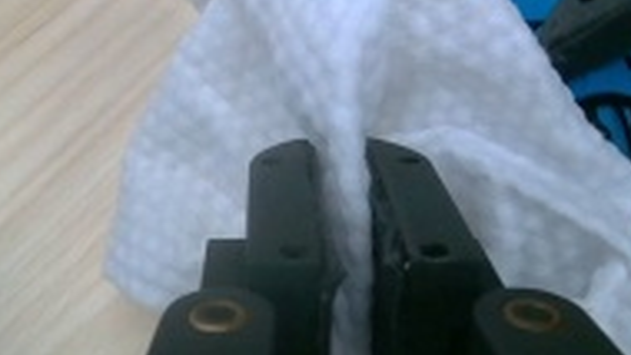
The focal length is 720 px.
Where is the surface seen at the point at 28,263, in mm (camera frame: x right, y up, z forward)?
(-57, -17, 140)

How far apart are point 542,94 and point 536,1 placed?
69mm

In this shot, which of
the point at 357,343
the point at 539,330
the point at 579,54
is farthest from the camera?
the point at 579,54

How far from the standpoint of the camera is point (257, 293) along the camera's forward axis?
7.1 cm

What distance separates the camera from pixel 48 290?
140mm

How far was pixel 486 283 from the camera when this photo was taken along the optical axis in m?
0.071

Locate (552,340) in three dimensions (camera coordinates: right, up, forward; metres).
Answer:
(0.020, -0.014, 0.064)

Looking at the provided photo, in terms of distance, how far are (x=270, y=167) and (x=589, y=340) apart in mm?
39

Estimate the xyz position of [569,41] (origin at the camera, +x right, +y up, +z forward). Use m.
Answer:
(0.046, 0.025, 0.134)

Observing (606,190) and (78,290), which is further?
(78,290)

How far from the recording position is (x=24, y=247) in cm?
14.1

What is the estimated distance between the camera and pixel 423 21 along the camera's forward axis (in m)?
0.087

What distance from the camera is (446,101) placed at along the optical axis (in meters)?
0.090

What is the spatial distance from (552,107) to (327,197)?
2.9 cm

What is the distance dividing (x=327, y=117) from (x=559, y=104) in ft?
0.093

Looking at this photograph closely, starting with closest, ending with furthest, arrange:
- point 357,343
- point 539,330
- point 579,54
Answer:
1. point 539,330
2. point 357,343
3. point 579,54

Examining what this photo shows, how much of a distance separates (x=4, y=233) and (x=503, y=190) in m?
0.101

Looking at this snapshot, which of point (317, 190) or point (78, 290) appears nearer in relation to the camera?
point (317, 190)

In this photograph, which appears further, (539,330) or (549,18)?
(549,18)

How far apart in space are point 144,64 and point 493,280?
104 mm

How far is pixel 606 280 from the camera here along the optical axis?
0.283 ft

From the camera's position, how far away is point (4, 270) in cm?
13.9

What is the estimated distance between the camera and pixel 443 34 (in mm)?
88
